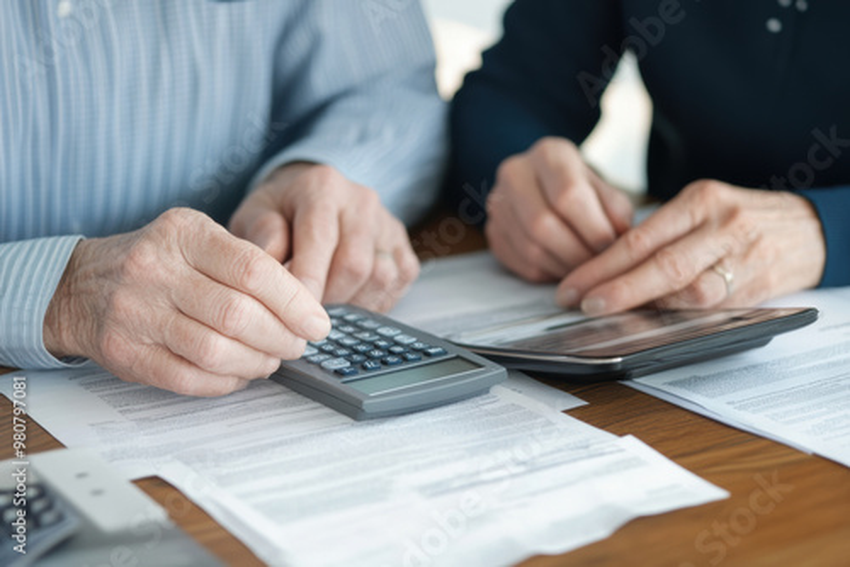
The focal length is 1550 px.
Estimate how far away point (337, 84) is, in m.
1.168
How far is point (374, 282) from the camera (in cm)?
95.5
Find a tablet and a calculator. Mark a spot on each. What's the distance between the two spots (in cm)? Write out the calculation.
Tablet: pixel (628, 342), depth ≈ 83.8 cm
Calculator: pixel (385, 367), depth ≈ 80.4 cm
Offset in the image plane ≈ 13.1 cm
Depth offset = 83.8 − 80.4 = 3.4 cm
Distance = √(offset in the image plane² + depth offset²) = √(13.1² + 3.4²) = 13.5 cm
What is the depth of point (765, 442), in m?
0.753
